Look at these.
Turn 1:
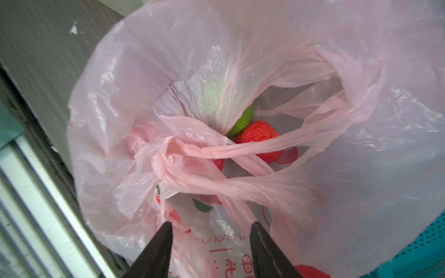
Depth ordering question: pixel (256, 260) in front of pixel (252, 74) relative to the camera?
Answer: Yes.
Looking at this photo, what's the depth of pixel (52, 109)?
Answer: 214 mm.
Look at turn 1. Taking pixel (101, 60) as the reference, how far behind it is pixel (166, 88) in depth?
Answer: 39 mm.
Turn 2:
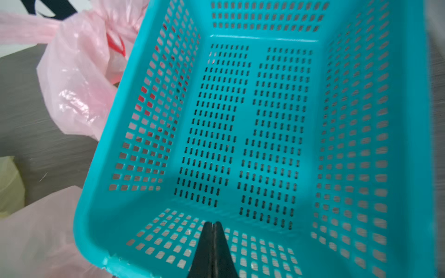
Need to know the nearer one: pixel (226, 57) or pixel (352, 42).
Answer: Pixel (352, 42).
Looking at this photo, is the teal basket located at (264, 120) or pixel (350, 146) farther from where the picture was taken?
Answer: The teal basket located at (264, 120).
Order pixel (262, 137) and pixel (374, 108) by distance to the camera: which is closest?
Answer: Pixel (374, 108).
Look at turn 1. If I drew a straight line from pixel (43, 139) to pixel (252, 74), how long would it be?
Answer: 288 mm.
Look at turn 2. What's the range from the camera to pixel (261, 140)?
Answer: 229 mm.
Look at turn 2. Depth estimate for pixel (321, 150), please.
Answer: 199 mm.
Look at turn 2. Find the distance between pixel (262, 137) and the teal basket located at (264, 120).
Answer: 25 mm.
